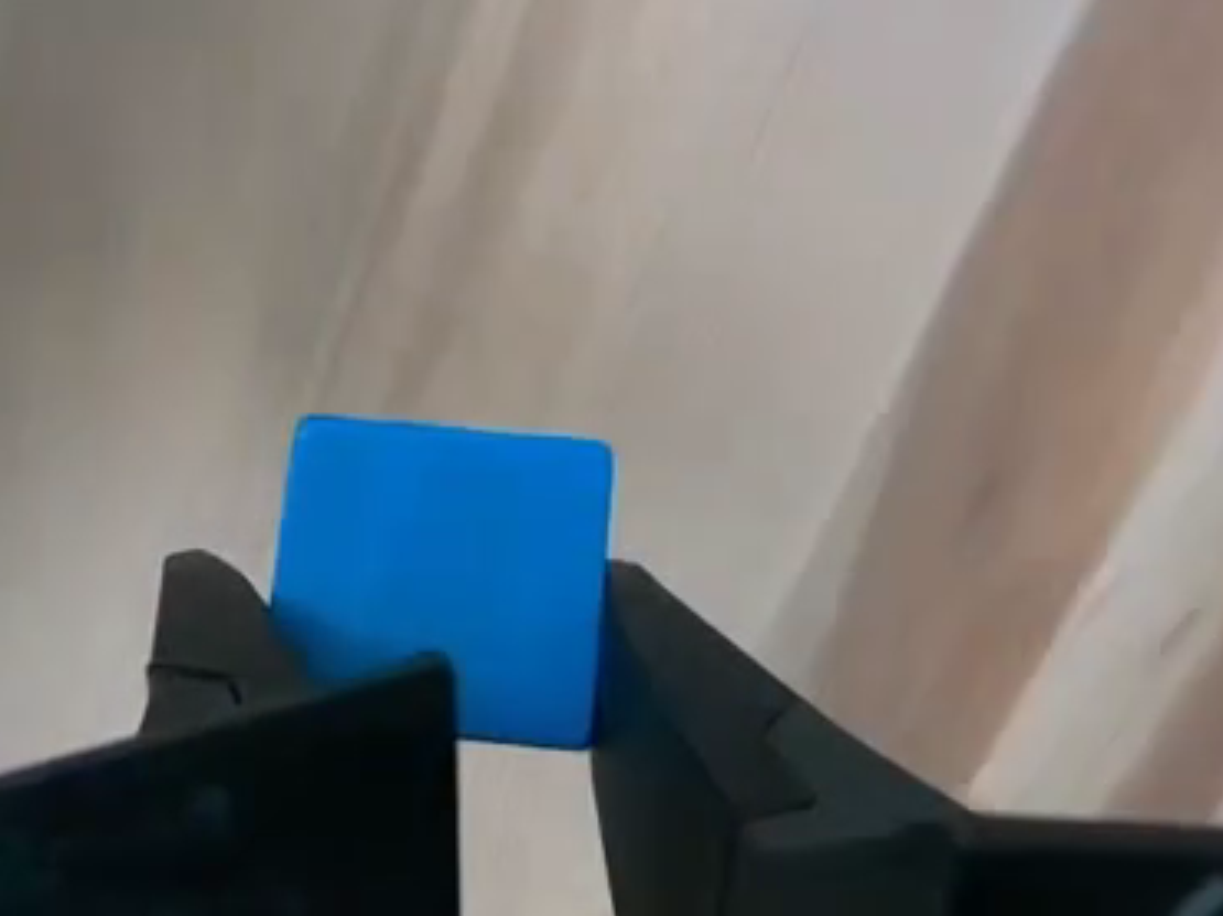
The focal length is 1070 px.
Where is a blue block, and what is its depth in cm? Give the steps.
Pixel: (441, 547)
Edge pixels: (275, 565), (601, 595)
Apparent size = √((601 - 275)² + (595 - 565)²) = 327 px
Actual size ≈ 2.8 cm
Distance = focal length · actual size / apparent size = 1070 · 2.8 / 327 = 9.2 cm
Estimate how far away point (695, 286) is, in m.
0.146
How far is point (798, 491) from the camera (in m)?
0.155
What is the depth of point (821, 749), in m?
0.070
